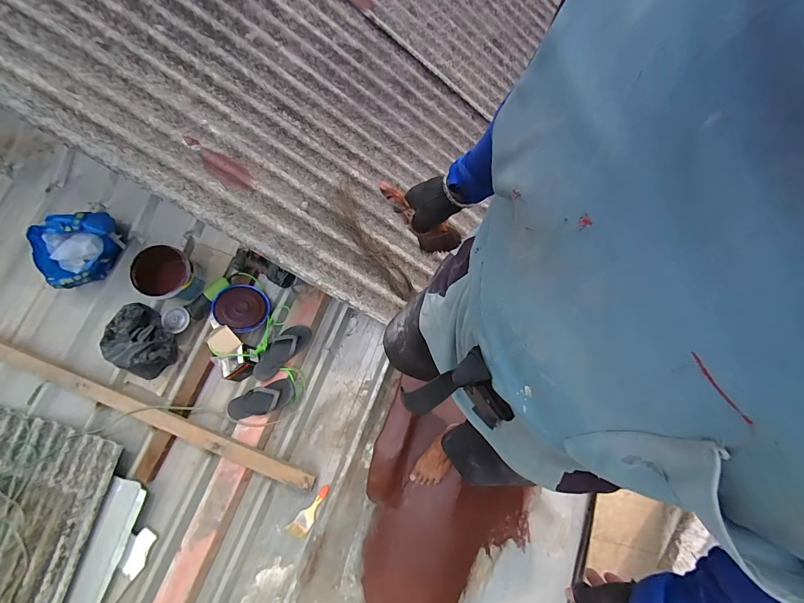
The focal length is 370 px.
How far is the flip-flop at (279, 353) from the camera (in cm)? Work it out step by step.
Edge pixels: (253, 376), (309, 327)
True size parallel to the image plane ≈ 28.3 cm
Apparent size = √((309 − 253)² + (376 − 327)²) = 74 px
Distance = focal length × true size ÷ apparent size = 370 × 28.3 ÷ 74 = 141.5 cm
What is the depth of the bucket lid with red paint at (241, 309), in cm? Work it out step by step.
Edge pixels: (211, 308), (271, 308)
True size parallel to the image plane ≈ 24.3 cm
Apparent size = 271 − 211 = 60 px
Distance = focal length × true size ÷ apparent size = 370 × 24.3 ÷ 60 = 149.8 cm
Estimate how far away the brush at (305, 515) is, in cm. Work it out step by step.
Edge pixels: (330, 485), (287, 531)
True size parallel to the image plane ≈ 23.1 cm
Apparent size = √((330 − 287)² + (531 − 485)²) = 63 px
Distance = focal length × true size ÷ apparent size = 370 × 23.1 ÷ 63 = 135.7 cm
